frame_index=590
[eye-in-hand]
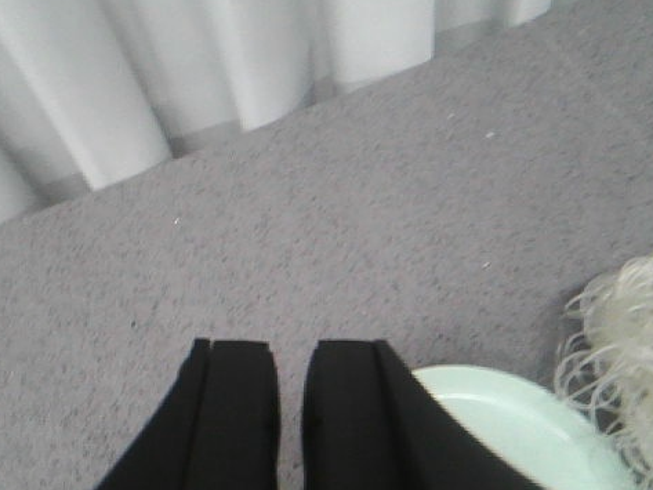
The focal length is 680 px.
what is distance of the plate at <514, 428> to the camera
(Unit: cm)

41.8 cm.

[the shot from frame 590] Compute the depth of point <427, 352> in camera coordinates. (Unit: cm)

45.4 cm.

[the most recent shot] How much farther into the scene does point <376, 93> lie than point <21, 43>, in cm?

16.5 cm.

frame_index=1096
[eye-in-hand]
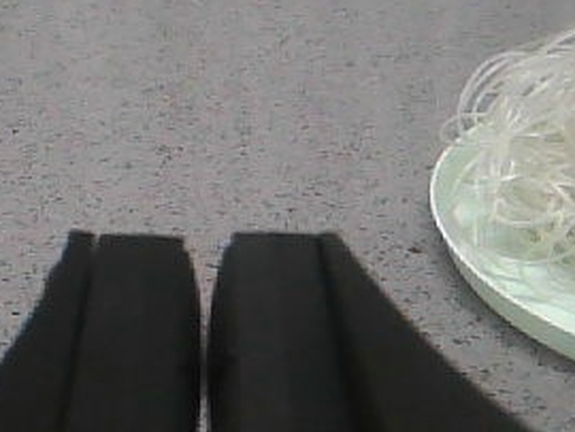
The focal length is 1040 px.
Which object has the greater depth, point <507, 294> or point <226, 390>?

Point <507, 294>.

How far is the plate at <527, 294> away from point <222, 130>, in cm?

17.7 cm.

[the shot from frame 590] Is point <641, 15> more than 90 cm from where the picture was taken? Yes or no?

No.

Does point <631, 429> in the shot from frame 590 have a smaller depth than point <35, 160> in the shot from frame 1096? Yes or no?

Yes.

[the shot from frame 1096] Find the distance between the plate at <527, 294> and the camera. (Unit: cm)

40.8 cm.

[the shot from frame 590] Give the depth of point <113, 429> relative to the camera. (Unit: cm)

44.8 cm.

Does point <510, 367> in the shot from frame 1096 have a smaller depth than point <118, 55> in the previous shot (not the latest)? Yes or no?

Yes.

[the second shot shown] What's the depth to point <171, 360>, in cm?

9.4 cm.

